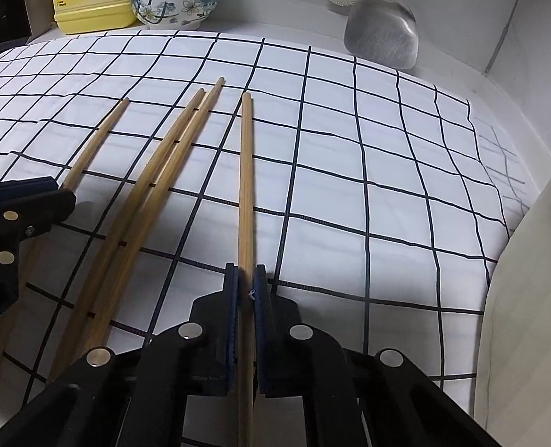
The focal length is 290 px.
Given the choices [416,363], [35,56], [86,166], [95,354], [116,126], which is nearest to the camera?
[95,354]

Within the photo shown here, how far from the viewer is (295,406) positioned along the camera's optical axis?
3.96 inches

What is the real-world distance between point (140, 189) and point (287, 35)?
30.3 cm

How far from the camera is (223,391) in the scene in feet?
0.206

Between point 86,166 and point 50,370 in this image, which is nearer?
point 50,370

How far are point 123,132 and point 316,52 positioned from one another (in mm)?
199

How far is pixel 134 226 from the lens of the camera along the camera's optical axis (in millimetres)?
132

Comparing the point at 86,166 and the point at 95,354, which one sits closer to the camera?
the point at 95,354

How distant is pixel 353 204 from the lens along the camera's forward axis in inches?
6.54

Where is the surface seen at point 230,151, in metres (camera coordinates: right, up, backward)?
(-0.027, 0.044, -0.173)

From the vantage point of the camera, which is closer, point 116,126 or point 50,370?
point 50,370

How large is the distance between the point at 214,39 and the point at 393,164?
0.209 m

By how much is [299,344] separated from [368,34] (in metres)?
0.327

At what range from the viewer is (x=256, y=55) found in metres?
0.241

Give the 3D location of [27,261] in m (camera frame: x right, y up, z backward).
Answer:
(-0.127, -0.022, -0.108)

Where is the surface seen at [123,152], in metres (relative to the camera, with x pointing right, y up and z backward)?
(-0.094, 0.044, -0.159)

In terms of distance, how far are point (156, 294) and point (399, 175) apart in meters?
0.169

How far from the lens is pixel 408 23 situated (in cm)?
25.3

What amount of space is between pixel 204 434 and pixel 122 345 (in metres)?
0.050

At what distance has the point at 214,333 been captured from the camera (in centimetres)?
7.7

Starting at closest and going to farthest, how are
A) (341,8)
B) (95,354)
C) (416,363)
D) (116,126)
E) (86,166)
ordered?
(95,354), (416,363), (86,166), (116,126), (341,8)

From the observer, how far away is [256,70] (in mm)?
234

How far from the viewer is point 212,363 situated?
0.217ft
